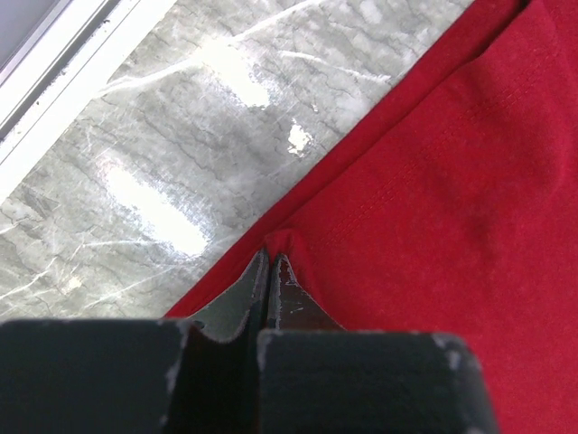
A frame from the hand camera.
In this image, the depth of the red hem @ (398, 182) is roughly 16 centimeters.
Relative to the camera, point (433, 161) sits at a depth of 16 centimeters.
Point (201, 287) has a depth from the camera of 16 centimeters.
